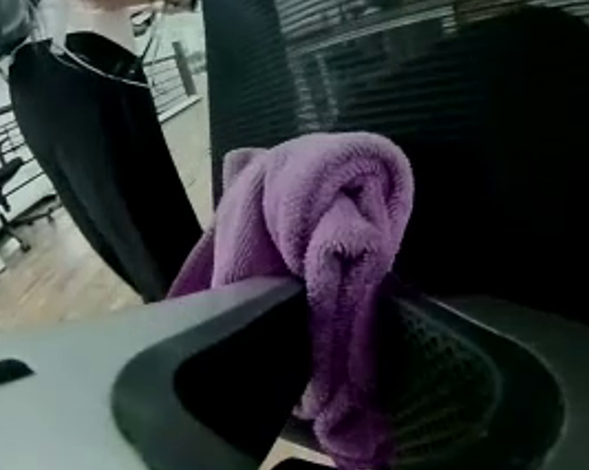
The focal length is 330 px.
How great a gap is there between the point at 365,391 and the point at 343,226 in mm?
58

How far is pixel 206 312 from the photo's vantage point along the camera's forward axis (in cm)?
8.8

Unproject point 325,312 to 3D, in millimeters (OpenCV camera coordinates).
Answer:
(9, 23, 105)

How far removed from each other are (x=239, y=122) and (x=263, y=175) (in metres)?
0.094

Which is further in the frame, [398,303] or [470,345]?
[398,303]

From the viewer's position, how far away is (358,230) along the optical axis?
0.098 m

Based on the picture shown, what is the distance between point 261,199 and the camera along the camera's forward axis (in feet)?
0.369

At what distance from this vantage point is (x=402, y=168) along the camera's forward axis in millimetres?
101

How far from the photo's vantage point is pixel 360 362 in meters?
0.111

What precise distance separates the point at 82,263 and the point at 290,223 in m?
2.123

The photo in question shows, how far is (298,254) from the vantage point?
0.106 m

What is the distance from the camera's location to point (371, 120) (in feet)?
0.453

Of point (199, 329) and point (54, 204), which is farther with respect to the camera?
point (54, 204)

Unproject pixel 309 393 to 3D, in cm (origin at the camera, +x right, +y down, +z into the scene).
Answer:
(0.4, 5.4, 11.6)

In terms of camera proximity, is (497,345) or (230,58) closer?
(497,345)

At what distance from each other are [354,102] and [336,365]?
0.107 meters

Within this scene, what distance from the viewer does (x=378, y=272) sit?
102mm

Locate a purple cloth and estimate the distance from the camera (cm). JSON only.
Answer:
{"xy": [314, 226], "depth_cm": 10.4}
